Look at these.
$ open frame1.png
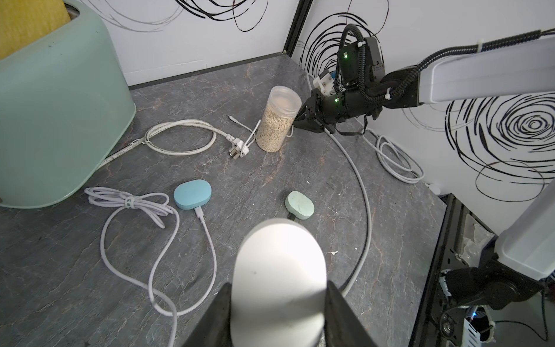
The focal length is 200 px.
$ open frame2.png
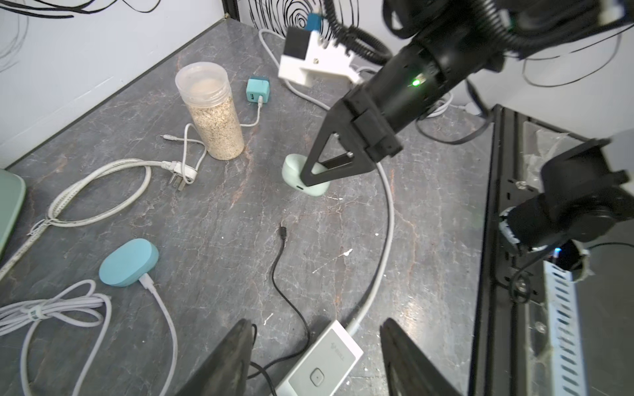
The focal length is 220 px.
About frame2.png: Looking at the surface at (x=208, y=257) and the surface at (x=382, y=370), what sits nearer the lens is the surface at (x=382, y=370).
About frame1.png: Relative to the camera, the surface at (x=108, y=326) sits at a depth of 23.8 cm.
